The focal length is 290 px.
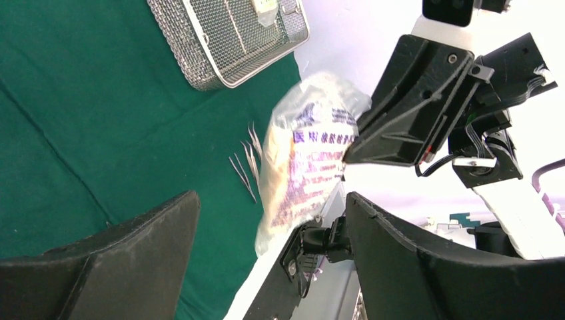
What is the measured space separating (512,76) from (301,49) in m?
0.546

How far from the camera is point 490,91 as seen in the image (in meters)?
0.273

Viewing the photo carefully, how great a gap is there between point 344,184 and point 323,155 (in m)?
0.758

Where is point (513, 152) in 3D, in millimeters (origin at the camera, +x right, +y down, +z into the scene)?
(257, -13, 315)

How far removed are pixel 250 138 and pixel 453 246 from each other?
47.5 cm

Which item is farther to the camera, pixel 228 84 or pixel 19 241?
pixel 228 84

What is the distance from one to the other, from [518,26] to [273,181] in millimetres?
612

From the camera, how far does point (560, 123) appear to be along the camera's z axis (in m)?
0.600

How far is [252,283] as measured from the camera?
20.05 inches

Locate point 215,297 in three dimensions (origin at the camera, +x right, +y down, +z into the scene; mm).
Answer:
(-99, 202, 433)

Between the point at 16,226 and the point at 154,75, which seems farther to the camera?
the point at 154,75

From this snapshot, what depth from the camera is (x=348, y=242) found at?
1.875ft

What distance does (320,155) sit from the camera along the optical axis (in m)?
0.185

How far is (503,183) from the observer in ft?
1.111

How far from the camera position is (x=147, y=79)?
0.367m

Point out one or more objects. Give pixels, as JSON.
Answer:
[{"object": "clear printed gauze packet", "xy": [302, 161]}, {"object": "wire-mesh tray", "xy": [200, 67]}]

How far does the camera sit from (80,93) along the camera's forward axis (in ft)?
0.984
